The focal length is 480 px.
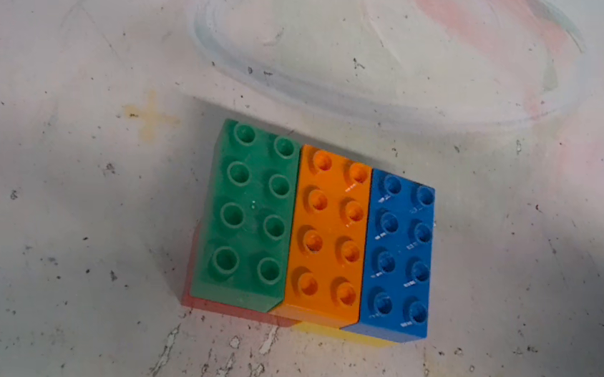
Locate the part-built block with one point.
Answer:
(324, 232)

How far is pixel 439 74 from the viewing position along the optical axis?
0.298 meters

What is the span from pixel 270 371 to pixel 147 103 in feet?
0.412

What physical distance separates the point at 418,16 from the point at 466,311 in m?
0.167

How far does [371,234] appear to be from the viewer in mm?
199

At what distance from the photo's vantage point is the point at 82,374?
177 mm

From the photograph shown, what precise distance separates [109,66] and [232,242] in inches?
4.11

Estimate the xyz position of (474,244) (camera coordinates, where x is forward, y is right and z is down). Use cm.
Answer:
(26.6, 9.5, 3.0)

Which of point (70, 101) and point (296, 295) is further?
point (70, 101)

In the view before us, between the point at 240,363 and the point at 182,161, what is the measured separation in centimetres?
8.8

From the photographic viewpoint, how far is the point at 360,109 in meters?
0.268

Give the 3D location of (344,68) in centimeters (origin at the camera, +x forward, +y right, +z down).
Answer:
(27.3, 2.2, -5.8)

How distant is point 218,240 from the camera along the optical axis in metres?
0.173

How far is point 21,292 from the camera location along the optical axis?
180mm

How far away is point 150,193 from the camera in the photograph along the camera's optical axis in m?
0.211

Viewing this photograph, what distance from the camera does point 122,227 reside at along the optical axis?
0.662 ft

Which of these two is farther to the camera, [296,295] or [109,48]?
[109,48]
